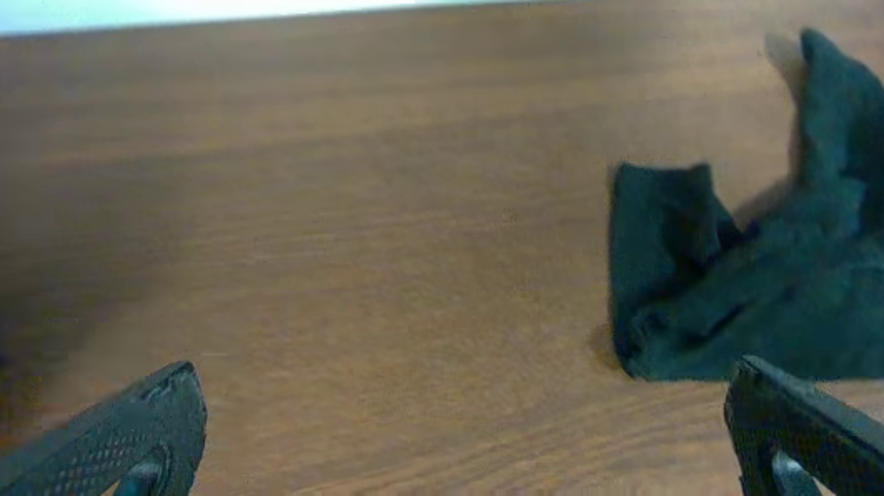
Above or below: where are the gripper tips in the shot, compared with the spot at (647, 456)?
In the shot, the gripper tips are above the spot at (647, 456).

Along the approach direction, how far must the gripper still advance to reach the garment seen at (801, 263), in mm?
About 239 millimetres, forward only.

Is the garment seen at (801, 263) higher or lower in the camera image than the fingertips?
In the camera image, the garment seen at (801, 263) appears higher than the fingertips.

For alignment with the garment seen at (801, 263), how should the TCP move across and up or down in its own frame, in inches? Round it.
It's 9 inches right and 5 inches down in the gripper's frame.

